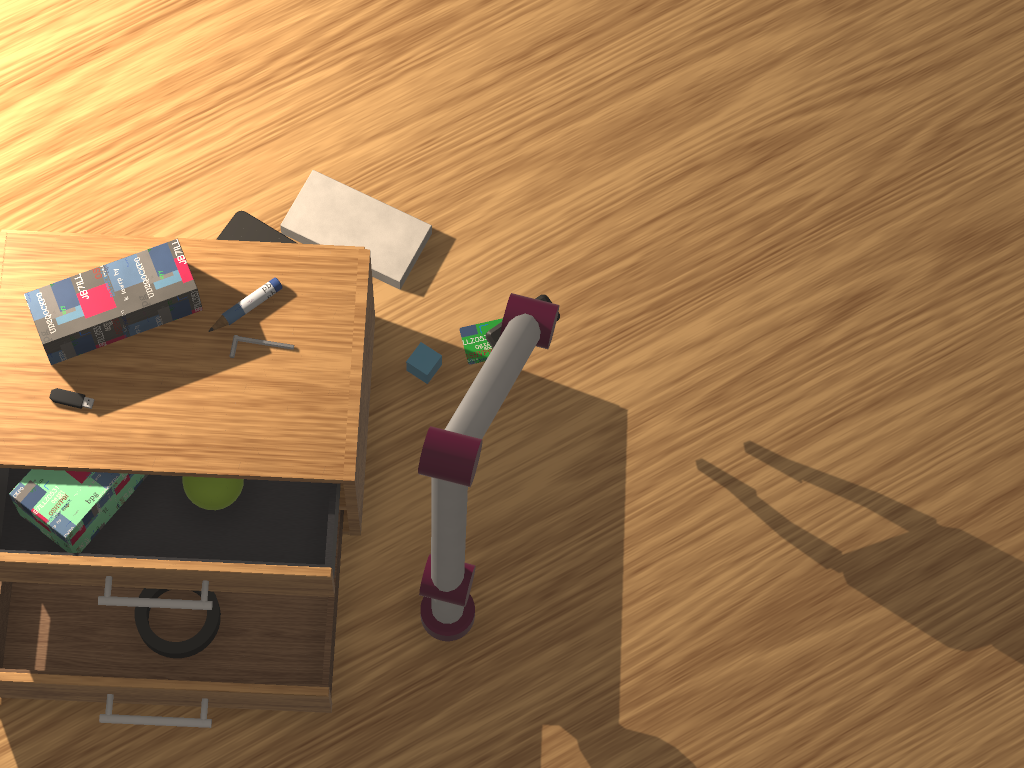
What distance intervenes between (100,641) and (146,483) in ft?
0.699

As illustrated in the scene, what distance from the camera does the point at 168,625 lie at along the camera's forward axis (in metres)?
3.220

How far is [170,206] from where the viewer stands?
11.289 ft

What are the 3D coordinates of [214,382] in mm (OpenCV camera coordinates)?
(-363, -2, 3115)

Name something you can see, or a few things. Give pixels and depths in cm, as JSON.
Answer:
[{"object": "hex key", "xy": [256, 341], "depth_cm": 312.9}]

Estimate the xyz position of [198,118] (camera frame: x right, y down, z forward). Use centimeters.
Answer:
(-42.9, -36.3, 348.8)

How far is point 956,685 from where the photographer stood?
3233mm

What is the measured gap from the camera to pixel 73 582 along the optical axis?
122.76 inches

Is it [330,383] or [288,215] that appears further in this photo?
[288,215]

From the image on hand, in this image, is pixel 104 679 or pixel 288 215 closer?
pixel 104 679

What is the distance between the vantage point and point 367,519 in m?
3.293

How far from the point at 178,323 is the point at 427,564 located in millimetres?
430

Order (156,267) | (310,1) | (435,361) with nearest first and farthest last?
(156,267)
(435,361)
(310,1)

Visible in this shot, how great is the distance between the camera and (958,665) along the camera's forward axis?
3.242 metres

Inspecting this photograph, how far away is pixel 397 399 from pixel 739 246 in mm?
509

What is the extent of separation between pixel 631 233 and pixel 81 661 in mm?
924

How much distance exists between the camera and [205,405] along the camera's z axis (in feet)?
10.185

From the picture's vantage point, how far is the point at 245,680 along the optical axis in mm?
3126
